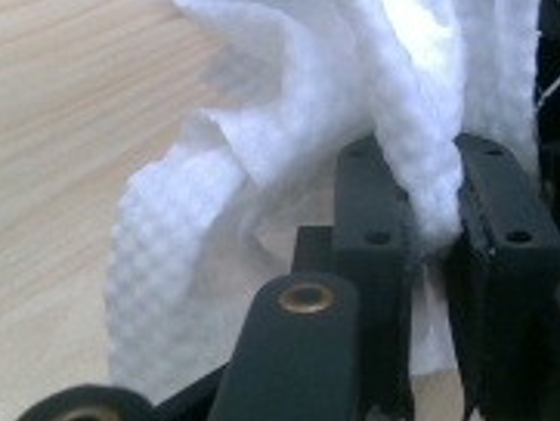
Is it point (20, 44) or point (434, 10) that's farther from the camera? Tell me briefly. point (20, 44)
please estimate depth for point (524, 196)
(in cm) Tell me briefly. About 8.1 centimetres.
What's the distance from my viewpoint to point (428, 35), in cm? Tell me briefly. The depth is 10.0 centimetres.
